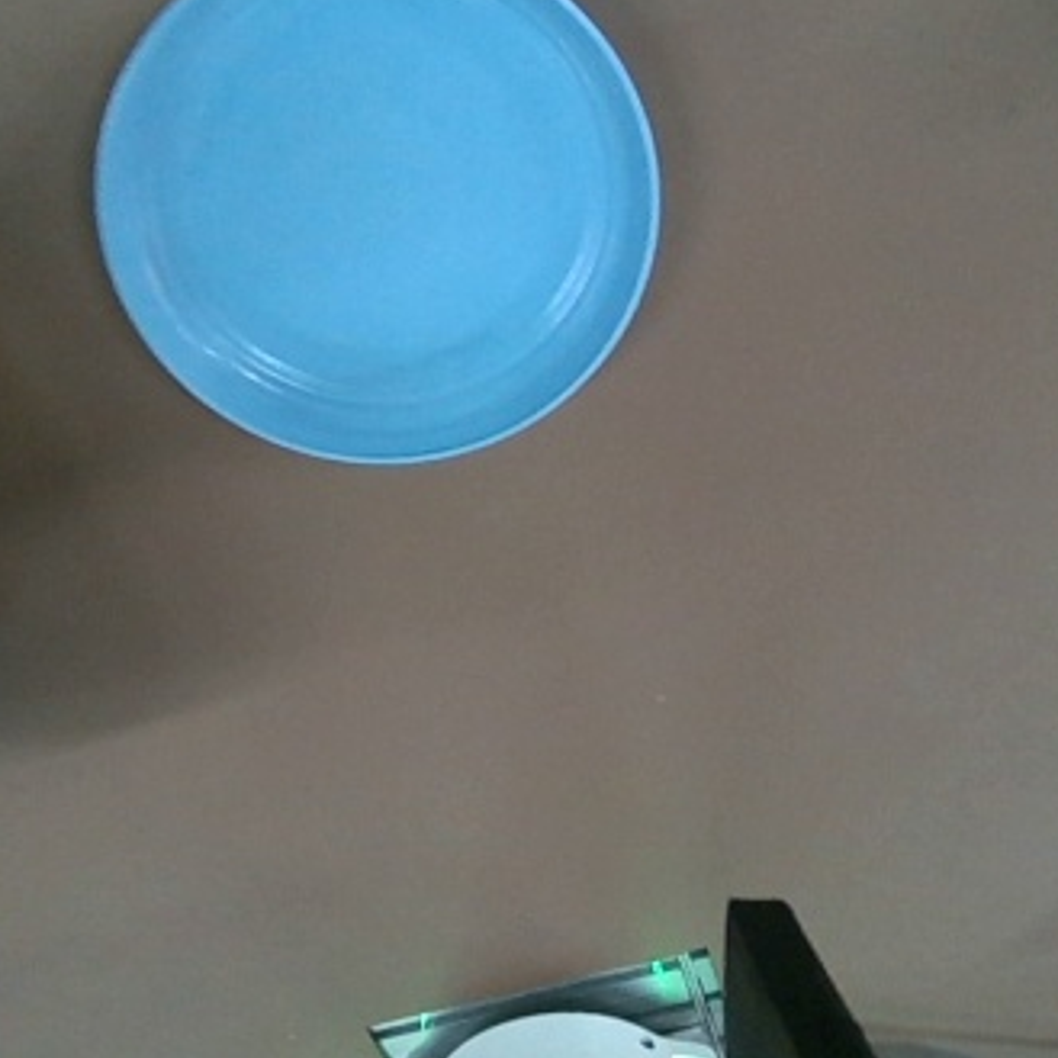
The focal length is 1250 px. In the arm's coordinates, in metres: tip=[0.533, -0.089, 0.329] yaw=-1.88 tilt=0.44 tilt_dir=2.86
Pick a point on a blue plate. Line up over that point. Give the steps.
Blue plate: at (381, 204)
Going straight down, the gripper lands at: (396, 170)
Error right in the picture ≈ -0.006 m
Error up in the picture ≈ -0.013 m
Picture right, in the arm's axes = (cos(yaw), sin(yaw)) = (cos(-1.88), sin(-1.88)) = (-0.304, -0.953)
Picture up, in the arm's axes = (-sin(yaw), cos(yaw)) = (0.953, -0.304)
Move = error right · picture right + error up · picture up = -0.006 · (-0.304, -0.953) + (-0.013) · (0.953, -0.304) = (-0.011, 0.010) m
Goal = tip + move = (0.533, -0.089) + (-0.011, 0.010) = (0.522, -0.079) m
Distance to move = √((-0.011)² + 0.010²) = 0.015 m
Lined up to begin with (within 0.02 m)? 0.015 < 0.02, so yes
